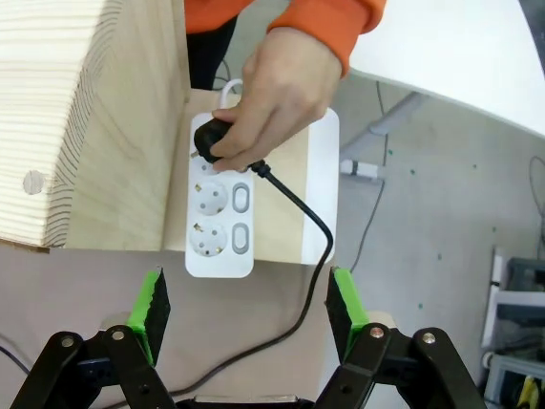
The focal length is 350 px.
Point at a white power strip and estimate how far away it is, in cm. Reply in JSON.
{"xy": [221, 227], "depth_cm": 34.6}
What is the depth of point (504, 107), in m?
0.551
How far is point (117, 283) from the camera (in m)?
0.409
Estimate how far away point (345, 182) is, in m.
1.418
